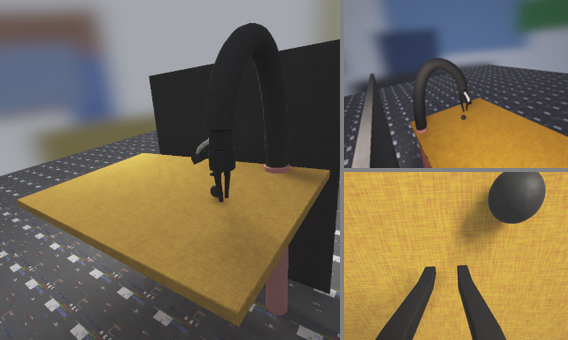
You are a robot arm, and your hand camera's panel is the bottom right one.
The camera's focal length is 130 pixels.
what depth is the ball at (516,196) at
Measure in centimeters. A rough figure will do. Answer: 8 cm
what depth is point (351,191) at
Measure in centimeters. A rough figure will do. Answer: 12 cm
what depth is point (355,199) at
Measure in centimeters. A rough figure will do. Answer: 12 cm
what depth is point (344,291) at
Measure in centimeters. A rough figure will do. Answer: 17 cm
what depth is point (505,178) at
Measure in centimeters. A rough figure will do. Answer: 9 cm
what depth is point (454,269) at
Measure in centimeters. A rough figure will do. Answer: 16 cm
